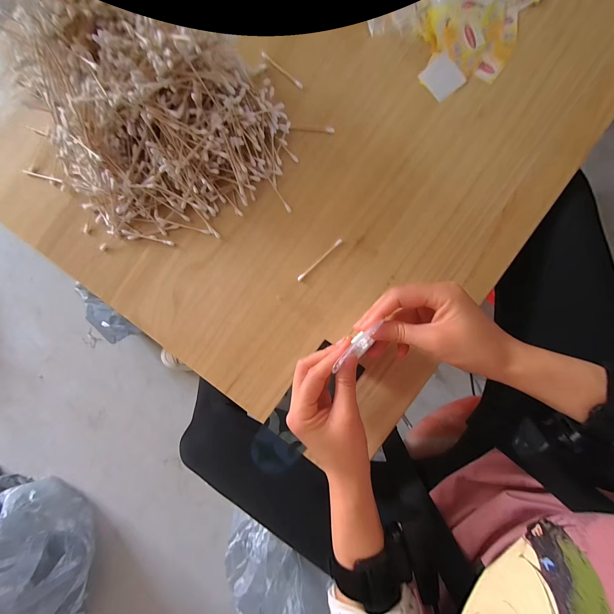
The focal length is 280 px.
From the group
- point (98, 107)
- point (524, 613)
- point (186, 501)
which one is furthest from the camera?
point (186, 501)

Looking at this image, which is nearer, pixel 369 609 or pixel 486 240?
pixel 369 609

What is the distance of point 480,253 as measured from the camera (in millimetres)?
316

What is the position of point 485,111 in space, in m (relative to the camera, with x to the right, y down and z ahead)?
(0.206, -0.226, 0.318)

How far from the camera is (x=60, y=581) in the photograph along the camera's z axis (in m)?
0.82

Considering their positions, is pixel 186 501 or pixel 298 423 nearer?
pixel 298 423

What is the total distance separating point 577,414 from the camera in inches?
8.62

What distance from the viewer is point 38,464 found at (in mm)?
946

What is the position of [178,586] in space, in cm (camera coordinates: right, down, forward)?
(-42.2, 91.9, 90.4)

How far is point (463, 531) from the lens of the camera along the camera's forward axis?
0.907 feet

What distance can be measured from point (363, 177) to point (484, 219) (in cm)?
14.8

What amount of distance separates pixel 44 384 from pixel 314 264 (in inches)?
45.50

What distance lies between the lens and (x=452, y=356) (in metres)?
0.23

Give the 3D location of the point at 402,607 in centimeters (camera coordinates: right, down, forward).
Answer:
(7.8, 24.5, 22.5)

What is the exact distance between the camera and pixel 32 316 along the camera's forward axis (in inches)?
37.60

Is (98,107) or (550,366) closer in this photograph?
(550,366)

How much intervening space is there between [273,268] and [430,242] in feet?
0.62

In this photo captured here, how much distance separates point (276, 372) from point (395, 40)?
42.6 cm

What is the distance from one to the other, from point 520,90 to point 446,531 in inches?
19.22

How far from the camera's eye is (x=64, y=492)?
87.2cm

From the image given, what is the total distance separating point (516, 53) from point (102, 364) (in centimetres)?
120.9

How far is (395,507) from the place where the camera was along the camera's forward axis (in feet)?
1.06

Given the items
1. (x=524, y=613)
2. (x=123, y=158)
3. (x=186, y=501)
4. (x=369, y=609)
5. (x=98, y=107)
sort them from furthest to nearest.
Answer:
(x=186, y=501), (x=123, y=158), (x=98, y=107), (x=369, y=609), (x=524, y=613)
